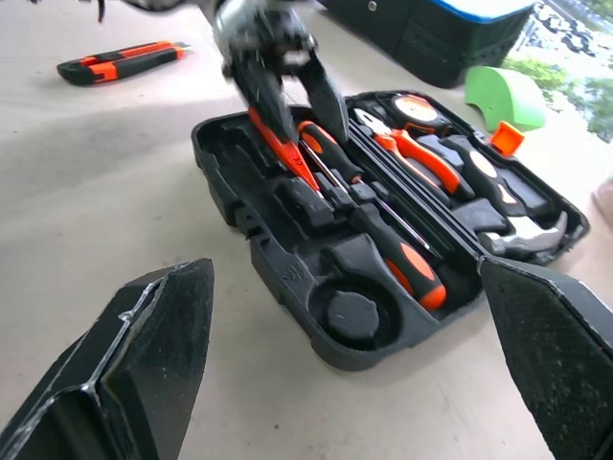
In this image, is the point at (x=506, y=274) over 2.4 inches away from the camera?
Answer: Yes.
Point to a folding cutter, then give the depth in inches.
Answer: (x=118, y=62), 15.0 inches
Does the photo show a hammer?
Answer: Yes.
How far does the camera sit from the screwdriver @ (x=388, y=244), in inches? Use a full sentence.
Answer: The estimated depth of the screwdriver @ (x=388, y=244) from the camera is 10.5 inches.
